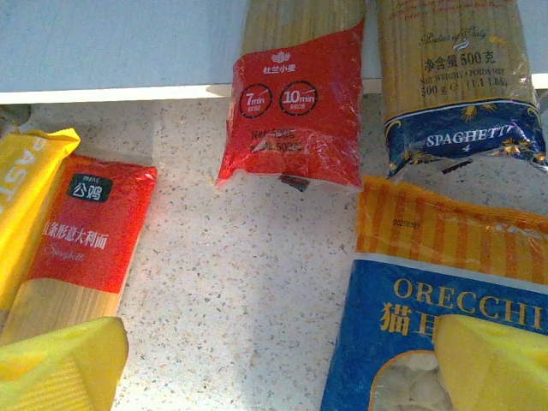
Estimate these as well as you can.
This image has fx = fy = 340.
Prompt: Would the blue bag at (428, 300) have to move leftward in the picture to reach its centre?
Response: yes

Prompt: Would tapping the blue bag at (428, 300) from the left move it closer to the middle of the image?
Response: no

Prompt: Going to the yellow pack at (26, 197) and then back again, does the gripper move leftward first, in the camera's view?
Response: yes

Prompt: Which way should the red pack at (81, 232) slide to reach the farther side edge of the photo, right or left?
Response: right

